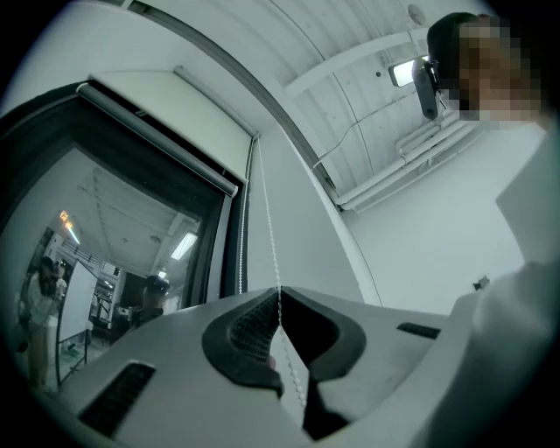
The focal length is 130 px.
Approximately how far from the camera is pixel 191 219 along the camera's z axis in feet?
1.09

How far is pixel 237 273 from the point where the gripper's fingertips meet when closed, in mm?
235

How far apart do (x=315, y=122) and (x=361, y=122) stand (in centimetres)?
56.3

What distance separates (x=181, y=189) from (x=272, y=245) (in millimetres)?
317

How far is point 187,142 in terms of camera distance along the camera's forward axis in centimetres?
35.5

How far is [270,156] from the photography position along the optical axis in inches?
22.32

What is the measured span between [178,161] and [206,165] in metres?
0.09

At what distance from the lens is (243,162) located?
59.3 cm

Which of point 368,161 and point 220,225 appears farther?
point 368,161

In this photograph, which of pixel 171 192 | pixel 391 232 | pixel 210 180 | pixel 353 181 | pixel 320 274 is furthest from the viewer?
pixel 353 181

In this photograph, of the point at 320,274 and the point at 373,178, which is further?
the point at 373,178

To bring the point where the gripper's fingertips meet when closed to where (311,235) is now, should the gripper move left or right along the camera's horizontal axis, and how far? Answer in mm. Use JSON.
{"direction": "right", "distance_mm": 55}

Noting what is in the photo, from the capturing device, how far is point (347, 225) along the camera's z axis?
161.7 centimetres

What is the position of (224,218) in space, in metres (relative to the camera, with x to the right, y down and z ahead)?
(-0.172, -0.016, 0.396)

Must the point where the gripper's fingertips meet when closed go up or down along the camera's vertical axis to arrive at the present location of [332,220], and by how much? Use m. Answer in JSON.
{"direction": "up", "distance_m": 0.060}

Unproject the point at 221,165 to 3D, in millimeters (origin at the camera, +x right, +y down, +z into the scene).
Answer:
(-219, -220, 457)

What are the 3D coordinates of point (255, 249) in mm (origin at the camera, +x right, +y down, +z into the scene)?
(-66, 72, 349)

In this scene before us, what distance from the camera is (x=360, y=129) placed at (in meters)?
1.18

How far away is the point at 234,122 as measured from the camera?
0.77m

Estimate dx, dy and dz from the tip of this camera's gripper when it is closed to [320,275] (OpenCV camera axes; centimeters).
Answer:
(6.0, 3.2, 9.4)

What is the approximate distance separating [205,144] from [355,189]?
58.45 inches

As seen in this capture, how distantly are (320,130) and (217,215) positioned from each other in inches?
54.53

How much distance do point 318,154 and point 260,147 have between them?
73.8 cm

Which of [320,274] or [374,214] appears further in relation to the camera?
[374,214]

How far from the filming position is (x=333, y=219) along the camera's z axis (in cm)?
25.2

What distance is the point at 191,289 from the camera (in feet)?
0.82

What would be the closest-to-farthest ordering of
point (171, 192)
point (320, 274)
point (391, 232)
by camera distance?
point (320, 274) < point (171, 192) < point (391, 232)
